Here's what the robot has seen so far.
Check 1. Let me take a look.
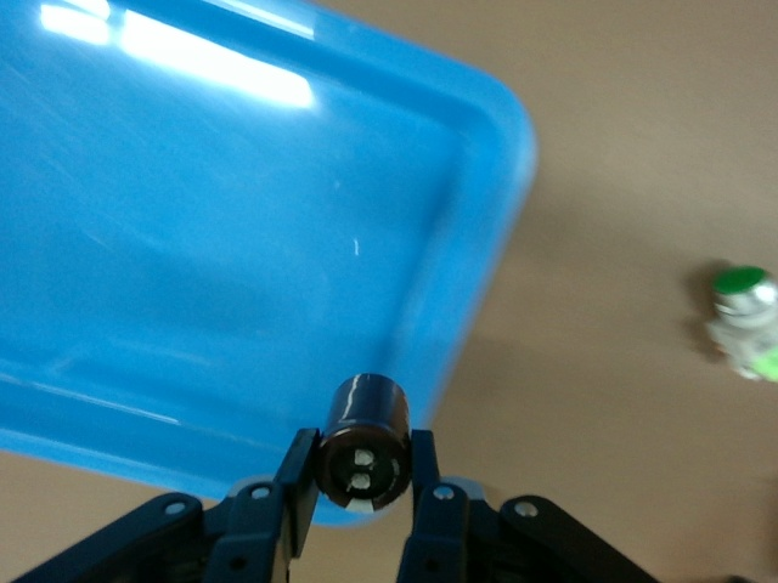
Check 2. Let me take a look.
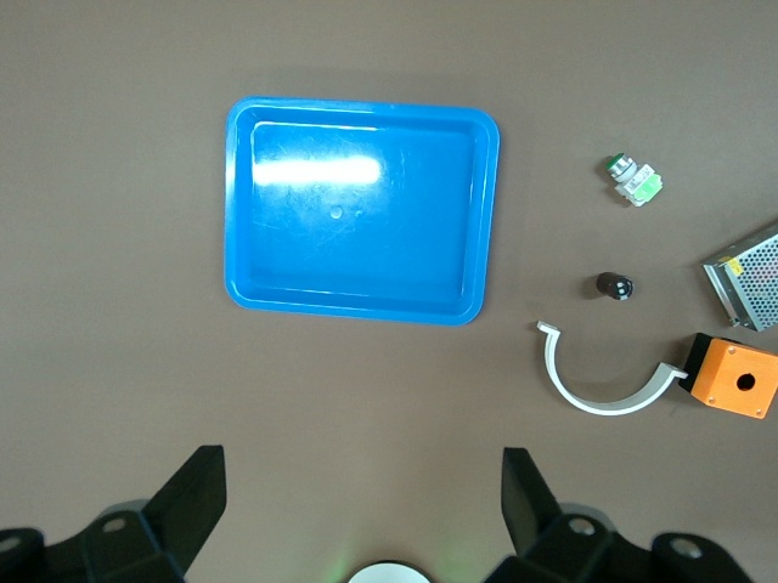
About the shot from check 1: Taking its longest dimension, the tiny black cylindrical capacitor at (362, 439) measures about 1.9 in.
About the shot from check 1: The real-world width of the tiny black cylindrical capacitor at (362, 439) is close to 1.1 in.
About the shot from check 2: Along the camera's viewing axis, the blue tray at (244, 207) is 24.0 in out.
